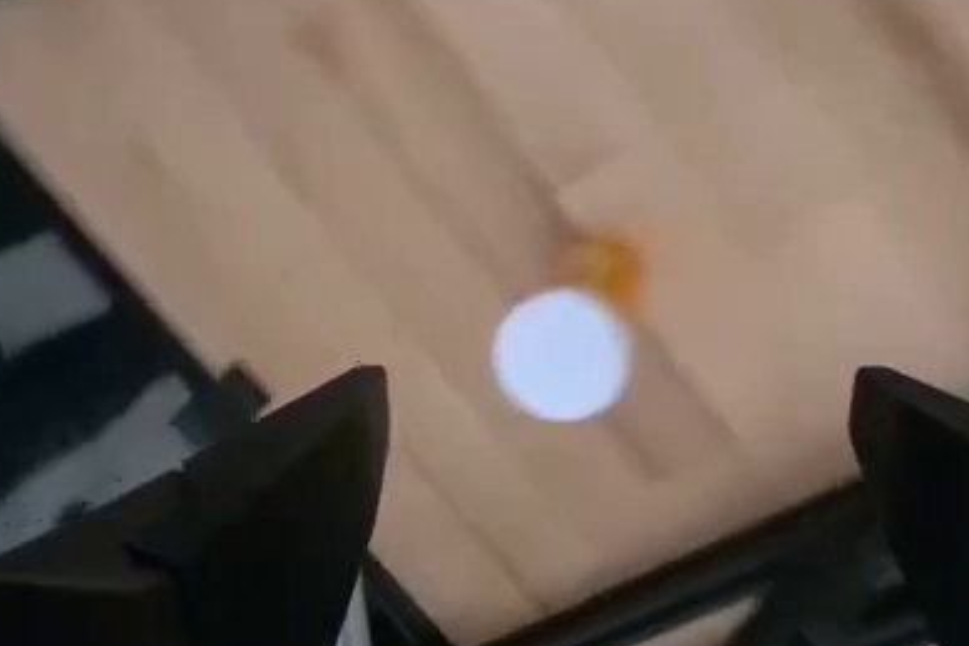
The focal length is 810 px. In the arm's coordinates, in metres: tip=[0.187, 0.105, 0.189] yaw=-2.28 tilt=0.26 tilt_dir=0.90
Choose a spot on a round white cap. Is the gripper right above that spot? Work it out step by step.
Round white cap: at (562, 341)
Going straight down, the gripper lands at: (729, 119)
Gap right in the image ≈ -0.042 m
Gap up in the image ≈ -0.060 m
Image right, in the arm's axes = (cos(yaw), sin(yaw)) = (cos(-2.28), sin(-2.28)) = (-0.651, -0.759)
Image up, in the arm's axes = (-sin(yaw), cos(yaw)) = (0.759, -0.651)
Move = gap right · image right + gap up · image up = -0.042 · (-0.651, -0.759) + (-0.060) · (0.759, -0.651) = (-0.018, 0.071) m
New position = tip + move = (0.187, 0.105) + (-0.018, 0.071) = (0.169, 0.176) m
Length of the move = √((-0.018)² + 0.071²) = 0.073 m
Lined up (within 0.02 m)? 0.073 ≥ 0.02, so no
